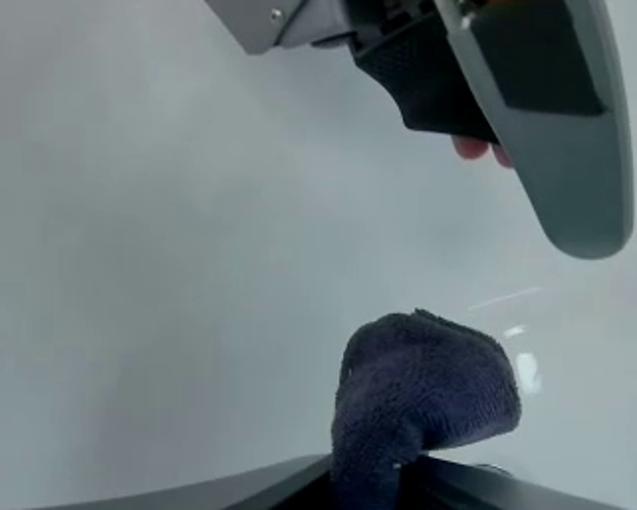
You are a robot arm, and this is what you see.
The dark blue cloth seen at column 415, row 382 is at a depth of 0.077 meters.
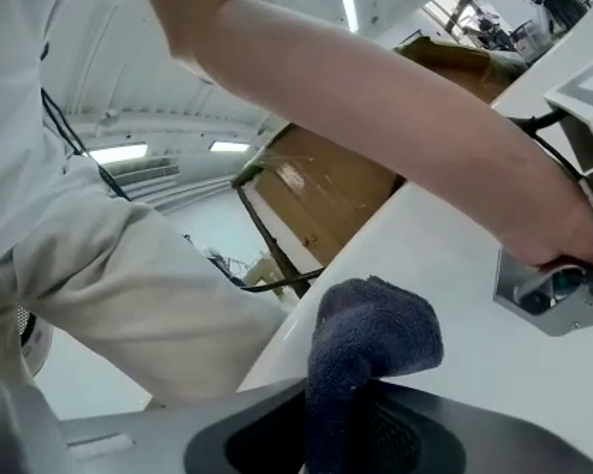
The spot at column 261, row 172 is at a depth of 0.304 meters.
